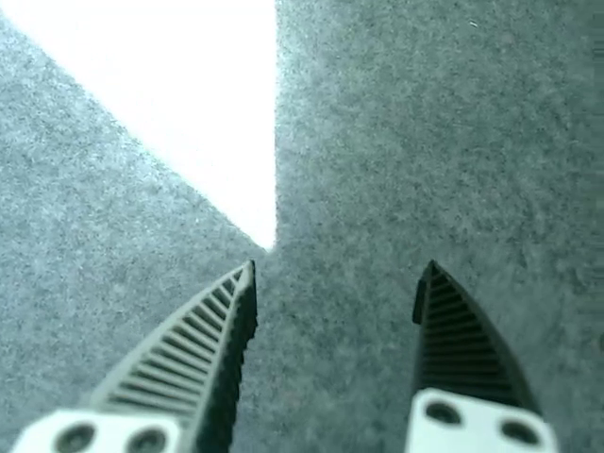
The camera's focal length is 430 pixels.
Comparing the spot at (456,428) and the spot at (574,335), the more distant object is the spot at (574,335).
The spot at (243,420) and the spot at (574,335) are 19.5 centimeters apart.
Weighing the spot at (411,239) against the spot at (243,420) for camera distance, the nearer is the spot at (243,420).
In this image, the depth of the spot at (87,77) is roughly 23.6 centimeters.
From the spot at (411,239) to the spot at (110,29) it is 21.0 centimeters.
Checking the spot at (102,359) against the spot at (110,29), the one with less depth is the spot at (102,359).
